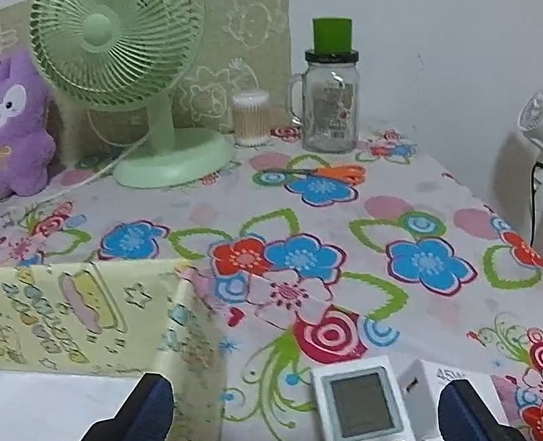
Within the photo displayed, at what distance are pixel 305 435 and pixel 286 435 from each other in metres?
0.011

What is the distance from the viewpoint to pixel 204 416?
0.186 m

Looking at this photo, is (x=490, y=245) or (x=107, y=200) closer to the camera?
(x=490, y=245)

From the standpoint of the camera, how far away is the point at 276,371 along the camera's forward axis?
0.261m

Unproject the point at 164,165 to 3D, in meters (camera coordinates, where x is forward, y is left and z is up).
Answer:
(0.522, 0.138, 0.073)

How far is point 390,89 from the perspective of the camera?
27.03 inches

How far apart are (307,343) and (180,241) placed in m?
0.183

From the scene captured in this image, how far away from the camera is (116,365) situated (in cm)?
24.0

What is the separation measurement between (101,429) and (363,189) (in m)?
0.425

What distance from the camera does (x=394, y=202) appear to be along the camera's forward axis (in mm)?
445

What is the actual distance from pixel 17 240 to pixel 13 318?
10.05 inches

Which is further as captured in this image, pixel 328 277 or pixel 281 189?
pixel 281 189

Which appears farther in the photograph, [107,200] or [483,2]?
[483,2]

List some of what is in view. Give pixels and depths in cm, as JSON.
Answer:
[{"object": "table", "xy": [435, 202], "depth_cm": 44.3}]

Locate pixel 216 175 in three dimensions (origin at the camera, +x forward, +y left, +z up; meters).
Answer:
(0.529, 0.070, 0.058)

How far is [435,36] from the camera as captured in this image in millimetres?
644

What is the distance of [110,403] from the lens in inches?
9.16

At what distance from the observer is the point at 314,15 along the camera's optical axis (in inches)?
23.85
